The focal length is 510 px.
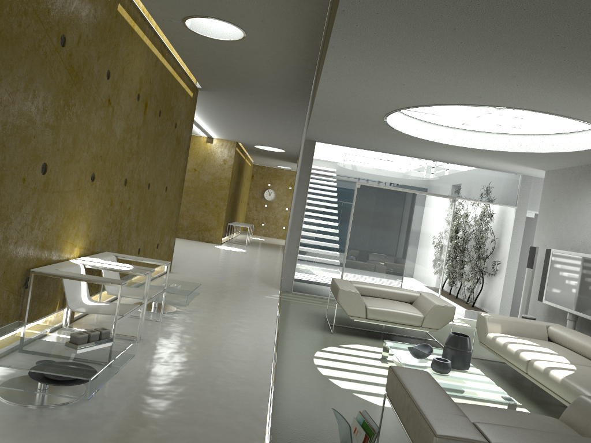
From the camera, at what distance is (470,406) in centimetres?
311

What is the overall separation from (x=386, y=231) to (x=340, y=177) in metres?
1.25

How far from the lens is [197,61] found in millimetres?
7221

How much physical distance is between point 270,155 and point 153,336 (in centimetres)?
1421

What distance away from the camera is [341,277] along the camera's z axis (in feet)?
29.6

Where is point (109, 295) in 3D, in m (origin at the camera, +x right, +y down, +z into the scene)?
(-2.23, 0.89, 6.16)

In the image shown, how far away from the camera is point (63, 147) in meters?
4.23

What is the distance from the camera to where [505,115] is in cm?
621

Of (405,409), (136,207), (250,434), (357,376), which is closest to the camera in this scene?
(405,409)

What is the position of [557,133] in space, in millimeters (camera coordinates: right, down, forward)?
(3353, -1125, 6543)

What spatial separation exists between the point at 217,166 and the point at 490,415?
45.6ft

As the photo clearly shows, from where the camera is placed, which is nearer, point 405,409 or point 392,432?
point 405,409

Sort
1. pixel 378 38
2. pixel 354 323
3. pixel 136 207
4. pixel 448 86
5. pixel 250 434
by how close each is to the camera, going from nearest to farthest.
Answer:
pixel 250 434, pixel 378 38, pixel 448 86, pixel 136 207, pixel 354 323

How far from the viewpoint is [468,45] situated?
3414mm

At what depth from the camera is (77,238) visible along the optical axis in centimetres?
482

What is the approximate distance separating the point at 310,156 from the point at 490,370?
15.5 ft

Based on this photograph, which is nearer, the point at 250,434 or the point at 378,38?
the point at 250,434

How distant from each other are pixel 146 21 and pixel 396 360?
462 centimetres

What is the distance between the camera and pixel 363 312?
6.32m

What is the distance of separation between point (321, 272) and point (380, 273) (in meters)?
1.04

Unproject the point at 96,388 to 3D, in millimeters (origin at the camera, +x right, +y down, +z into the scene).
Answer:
(-1185, 993, 3042)

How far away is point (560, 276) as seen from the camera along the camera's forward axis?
22.7 ft

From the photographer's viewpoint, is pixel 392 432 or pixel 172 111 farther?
pixel 172 111
